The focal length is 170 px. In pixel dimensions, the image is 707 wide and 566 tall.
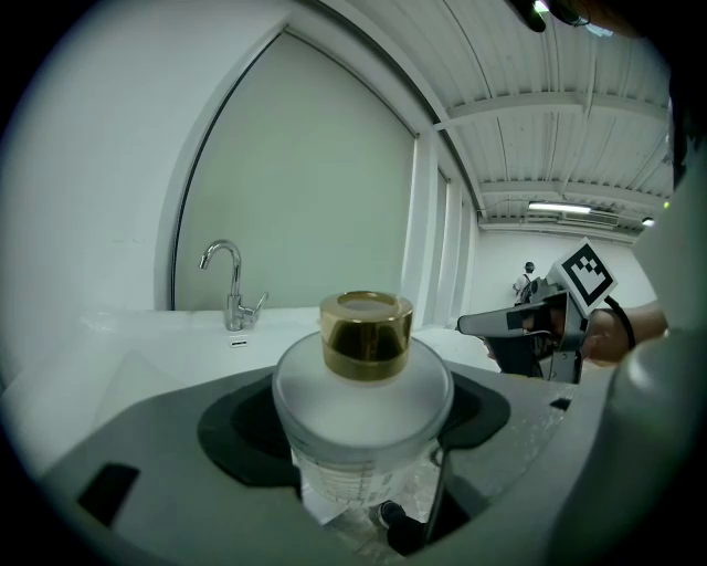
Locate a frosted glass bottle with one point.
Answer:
[361, 397]

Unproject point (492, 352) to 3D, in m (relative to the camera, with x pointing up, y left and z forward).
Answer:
(-0.089, -0.172, 0.167)

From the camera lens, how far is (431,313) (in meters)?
2.284

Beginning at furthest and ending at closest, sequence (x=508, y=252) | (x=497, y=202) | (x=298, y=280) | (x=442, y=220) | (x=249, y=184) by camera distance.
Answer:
1. (x=508, y=252)
2. (x=497, y=202)
3. (x=442, y=220)
4. (x=298, y=280)
5. (x=249, y=184)

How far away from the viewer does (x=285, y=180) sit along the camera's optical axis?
2.238 ft

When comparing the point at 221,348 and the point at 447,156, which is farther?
the point at 447,156

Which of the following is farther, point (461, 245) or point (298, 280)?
point (461, 245)

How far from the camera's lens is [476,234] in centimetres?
332.9

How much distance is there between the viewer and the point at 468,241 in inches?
107.74

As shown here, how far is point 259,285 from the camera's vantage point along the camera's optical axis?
0.676 metres

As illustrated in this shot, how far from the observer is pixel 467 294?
3.158 m

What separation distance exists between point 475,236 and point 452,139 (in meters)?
2.402

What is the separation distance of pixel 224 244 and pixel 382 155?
4.319 feet

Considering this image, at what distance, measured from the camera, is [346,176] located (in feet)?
3.026

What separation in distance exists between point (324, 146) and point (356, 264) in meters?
0.745

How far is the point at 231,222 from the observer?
0.558 meters

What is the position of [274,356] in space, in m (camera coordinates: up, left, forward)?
(-0.236, 0.255, 0.470)

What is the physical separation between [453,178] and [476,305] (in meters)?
3.038

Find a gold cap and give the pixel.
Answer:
(366,331)
